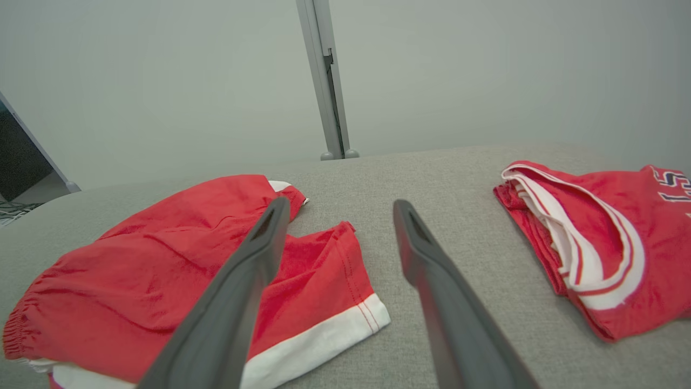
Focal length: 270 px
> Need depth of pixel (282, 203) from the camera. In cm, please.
9.8 cm
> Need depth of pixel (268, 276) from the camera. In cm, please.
8.3 cm
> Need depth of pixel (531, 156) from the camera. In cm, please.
37.0 cm
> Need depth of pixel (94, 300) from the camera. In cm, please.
19.5 cm
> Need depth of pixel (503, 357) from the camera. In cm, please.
5.2 cm
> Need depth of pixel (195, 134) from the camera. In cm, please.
76.0 cm
